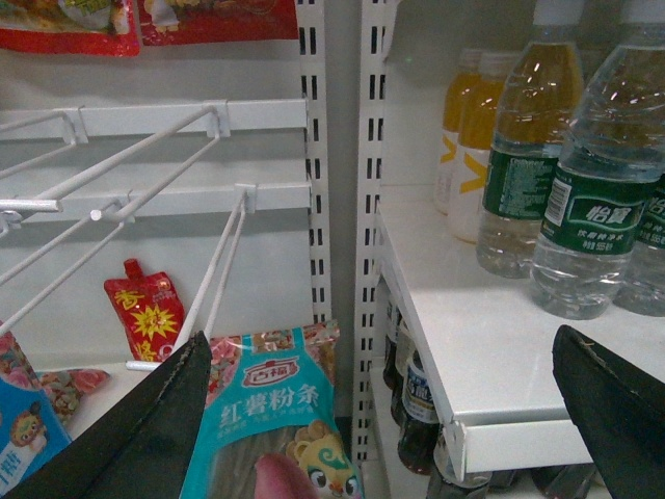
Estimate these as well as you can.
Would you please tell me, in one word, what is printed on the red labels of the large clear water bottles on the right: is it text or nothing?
Green
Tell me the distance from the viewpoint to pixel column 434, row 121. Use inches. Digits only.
20.0
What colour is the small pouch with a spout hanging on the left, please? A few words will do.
Red with yellow
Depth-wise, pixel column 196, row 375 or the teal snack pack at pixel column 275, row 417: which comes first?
pixel column 196, row 375
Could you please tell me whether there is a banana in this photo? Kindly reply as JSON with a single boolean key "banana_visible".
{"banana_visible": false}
